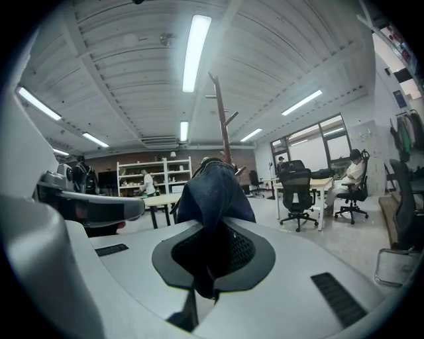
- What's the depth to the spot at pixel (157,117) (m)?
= 2.375
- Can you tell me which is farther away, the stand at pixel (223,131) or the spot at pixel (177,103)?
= spot at pixel (177,103)
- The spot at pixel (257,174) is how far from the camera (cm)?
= 511.7
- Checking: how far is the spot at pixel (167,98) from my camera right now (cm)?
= 180.9
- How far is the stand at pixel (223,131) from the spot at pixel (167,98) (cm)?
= 220.2
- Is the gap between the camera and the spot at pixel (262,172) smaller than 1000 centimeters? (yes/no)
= yes
